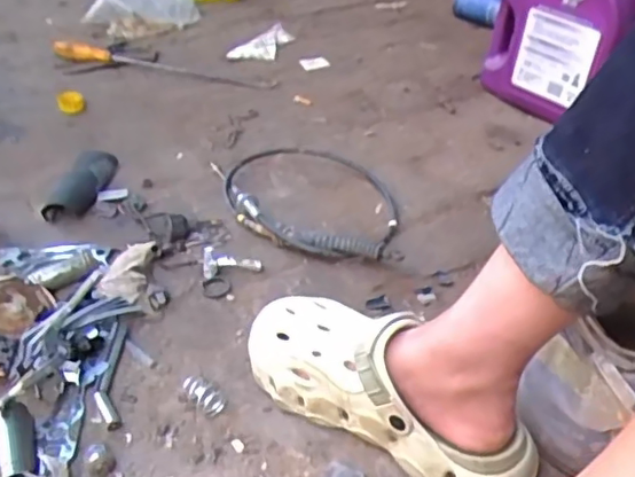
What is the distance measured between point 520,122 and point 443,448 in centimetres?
65.6

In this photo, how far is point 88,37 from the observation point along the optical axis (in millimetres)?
1062

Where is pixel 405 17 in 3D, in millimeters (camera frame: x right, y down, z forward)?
(171, -431, 1285)

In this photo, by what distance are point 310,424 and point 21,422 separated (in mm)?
235

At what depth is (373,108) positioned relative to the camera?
100.5 cm

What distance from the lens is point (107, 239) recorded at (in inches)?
28.94

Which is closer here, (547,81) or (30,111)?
(30,111)

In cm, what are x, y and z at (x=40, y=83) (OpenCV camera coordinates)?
(-40.1, -22.5, 95.3)

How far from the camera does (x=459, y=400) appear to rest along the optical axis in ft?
1.63

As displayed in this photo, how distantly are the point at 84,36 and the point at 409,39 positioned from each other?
566mm

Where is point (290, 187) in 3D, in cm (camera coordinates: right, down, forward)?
(-3.4, -6.4, 83.0)

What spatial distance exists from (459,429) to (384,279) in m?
0.23

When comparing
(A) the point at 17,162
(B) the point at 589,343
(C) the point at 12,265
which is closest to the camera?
(B) the point at 589,343

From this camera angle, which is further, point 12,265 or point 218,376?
point 12,265

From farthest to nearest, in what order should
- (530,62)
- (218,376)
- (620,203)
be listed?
(530,62), (218,376), (620,203)

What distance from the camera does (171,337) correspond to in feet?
2.06

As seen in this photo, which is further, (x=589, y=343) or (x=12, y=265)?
(x=12, y=265)

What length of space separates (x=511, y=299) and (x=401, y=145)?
1.666 feet

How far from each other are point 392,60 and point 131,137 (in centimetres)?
50.5

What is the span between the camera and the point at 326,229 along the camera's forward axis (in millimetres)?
773

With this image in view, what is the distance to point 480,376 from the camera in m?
0.48

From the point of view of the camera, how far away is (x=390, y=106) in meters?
1.02

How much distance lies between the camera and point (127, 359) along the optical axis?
23.69 inches
